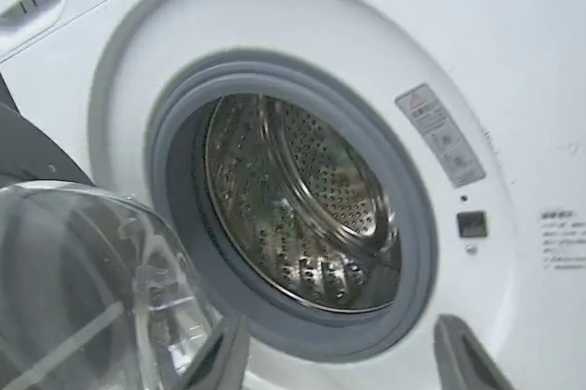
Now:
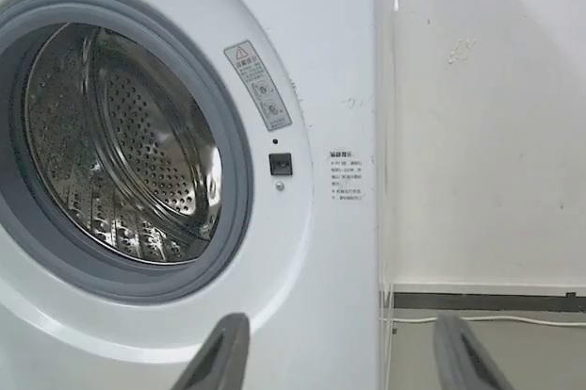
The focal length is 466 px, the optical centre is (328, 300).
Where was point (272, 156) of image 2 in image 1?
[461, 216]
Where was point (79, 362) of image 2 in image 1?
out of view
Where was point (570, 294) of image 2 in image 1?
out of view
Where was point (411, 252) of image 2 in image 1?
out of view
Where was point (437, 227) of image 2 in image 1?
out of view
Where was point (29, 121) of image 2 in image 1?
[214, 183]
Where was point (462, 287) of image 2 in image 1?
out of view
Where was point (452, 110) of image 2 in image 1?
out of view
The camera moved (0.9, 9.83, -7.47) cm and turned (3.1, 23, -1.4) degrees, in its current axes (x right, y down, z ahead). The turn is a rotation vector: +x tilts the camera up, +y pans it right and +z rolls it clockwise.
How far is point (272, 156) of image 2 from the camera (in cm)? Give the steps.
Same point in image 1: (461, 216)
Lens distortion: small
Corrected for the turn = (461, 216) rotated by (-3.1, -23, 1.4) degrees = (272, 245)
Parallax in y = 245 − 156 = 89 px
Pixels from centre = 245 − 300 = -55 px
Depth = (focal length × move down − pixels from centre × move ahead) / parallax = (466 × 9.83 − (-55) × (-7.47)) / 89 = (4580.78 − 410.85) / 89 = 4169.93 / 89 = 46.9 cm
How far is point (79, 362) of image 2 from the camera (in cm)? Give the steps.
Same point in image 1: out of view, so can't triangulate
Estimated depth ≈ 63.3 cm
